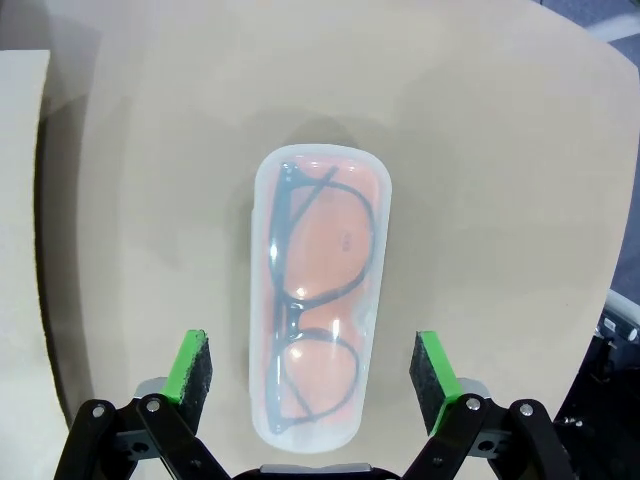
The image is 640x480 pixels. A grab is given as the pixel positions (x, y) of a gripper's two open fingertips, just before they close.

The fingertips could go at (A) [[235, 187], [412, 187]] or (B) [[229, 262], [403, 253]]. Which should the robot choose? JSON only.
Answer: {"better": "B", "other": "slips"}

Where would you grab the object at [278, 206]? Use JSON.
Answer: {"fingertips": [[231, 303], [394, 314]]}

